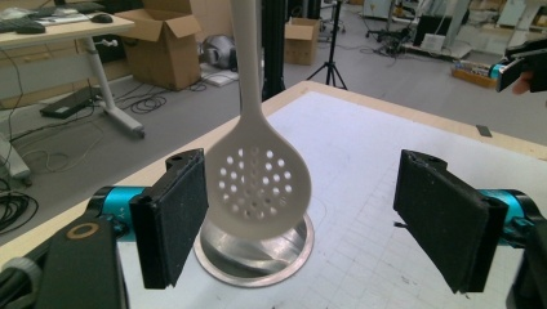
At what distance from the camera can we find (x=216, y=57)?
244.6 centimetres

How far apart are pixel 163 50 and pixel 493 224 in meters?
2.292

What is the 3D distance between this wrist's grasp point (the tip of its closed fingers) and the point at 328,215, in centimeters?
28.0

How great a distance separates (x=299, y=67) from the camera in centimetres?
272.4

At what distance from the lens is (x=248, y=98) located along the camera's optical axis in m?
0.235

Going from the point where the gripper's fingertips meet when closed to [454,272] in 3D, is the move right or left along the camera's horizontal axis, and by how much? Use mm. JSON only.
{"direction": "right", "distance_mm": 38}

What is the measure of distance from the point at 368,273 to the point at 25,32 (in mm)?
1494

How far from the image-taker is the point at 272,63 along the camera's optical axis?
1.500 m

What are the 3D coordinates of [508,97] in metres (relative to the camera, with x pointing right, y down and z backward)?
(1.975, -0.482, -2.332)

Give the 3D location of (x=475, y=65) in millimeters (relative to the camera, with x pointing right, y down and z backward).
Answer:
(2012, -894, -2770)

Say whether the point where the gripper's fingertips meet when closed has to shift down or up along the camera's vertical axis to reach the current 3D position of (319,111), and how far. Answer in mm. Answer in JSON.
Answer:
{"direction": "up", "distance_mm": 103}

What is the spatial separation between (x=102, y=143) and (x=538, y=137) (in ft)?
9.006

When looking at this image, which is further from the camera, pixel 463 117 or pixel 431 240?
pixel 463 117

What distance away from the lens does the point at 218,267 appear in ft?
1.009

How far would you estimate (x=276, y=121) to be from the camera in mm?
581

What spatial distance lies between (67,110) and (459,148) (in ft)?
7.143

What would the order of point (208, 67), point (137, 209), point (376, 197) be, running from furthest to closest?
point (208, 67), point (376, 197), point (137, 209)

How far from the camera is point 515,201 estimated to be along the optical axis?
0.243 feet

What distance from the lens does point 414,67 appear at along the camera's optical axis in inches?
113.88

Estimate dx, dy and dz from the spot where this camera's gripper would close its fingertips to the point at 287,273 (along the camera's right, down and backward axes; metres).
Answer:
(0.005, 0.123, -0.191)

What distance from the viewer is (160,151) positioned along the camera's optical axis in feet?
5.163

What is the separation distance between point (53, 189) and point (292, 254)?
1447 millimetres

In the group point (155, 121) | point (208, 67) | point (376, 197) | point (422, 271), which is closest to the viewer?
point (422, 271)

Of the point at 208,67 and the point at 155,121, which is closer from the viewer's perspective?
the point at 155,121

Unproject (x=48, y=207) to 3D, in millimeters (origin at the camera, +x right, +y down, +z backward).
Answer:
(-988, 235, -1217)

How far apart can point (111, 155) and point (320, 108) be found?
1348mm

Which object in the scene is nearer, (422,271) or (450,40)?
(422,271)
